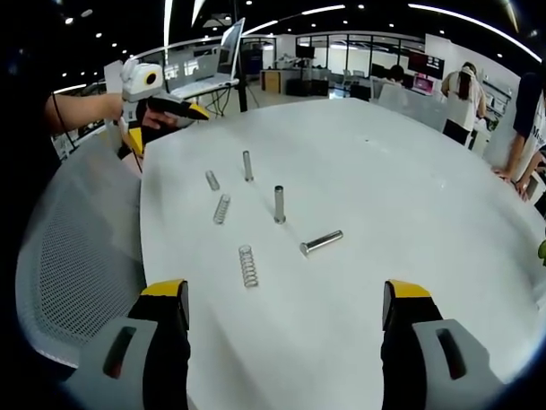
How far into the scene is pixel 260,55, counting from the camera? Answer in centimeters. 430.7cm.
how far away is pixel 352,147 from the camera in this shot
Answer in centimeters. 44.8cm.
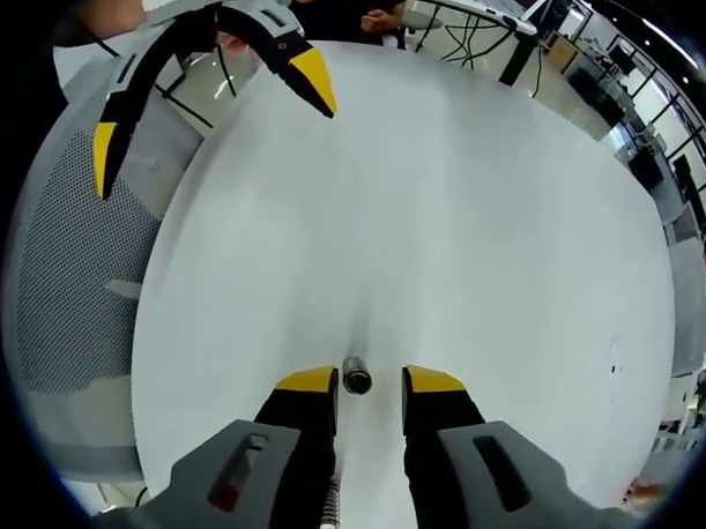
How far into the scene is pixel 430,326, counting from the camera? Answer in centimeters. 18.3cm.
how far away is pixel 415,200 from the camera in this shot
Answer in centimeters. 21.4cm.
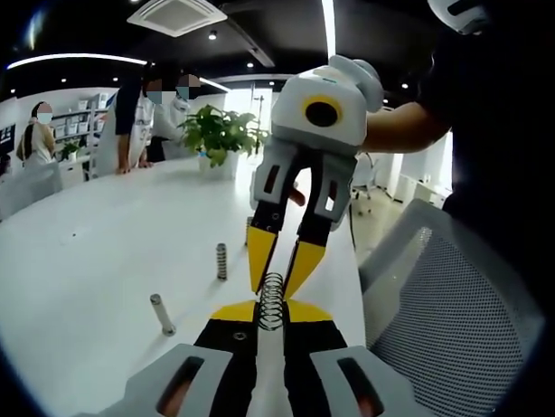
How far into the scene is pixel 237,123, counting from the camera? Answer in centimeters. 71.8cm.
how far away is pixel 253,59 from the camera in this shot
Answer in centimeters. 342.7cm.
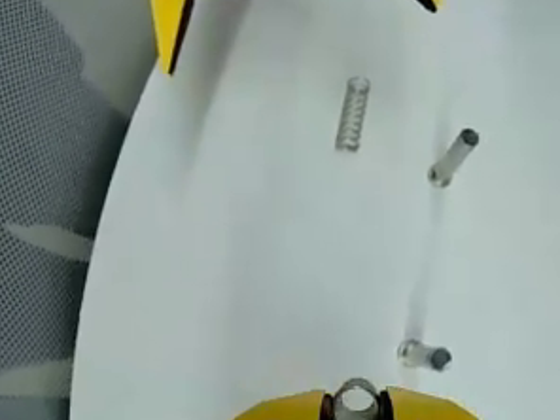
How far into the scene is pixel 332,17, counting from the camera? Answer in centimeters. 29.6cm.
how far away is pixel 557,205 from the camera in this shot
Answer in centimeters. 23.6cm.
